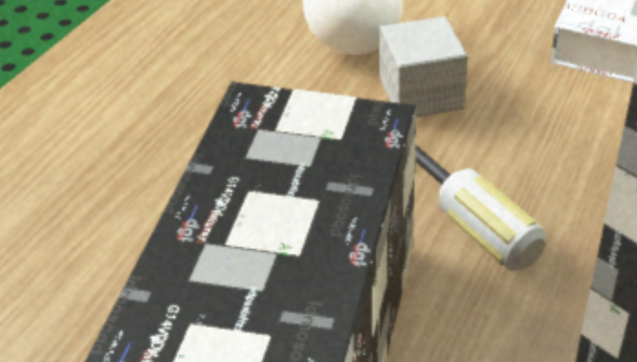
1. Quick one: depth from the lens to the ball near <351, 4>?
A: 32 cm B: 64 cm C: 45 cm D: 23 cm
C
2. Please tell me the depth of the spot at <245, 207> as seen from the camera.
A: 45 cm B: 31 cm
B
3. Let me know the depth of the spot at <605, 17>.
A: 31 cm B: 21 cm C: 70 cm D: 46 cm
D
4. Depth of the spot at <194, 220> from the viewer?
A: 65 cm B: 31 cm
B
